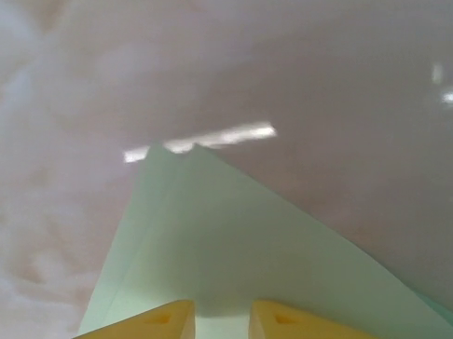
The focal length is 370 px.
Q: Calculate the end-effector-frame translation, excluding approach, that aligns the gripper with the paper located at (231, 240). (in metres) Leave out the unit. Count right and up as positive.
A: +0.002, +0.022
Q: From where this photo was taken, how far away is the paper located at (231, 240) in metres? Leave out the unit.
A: 0.087
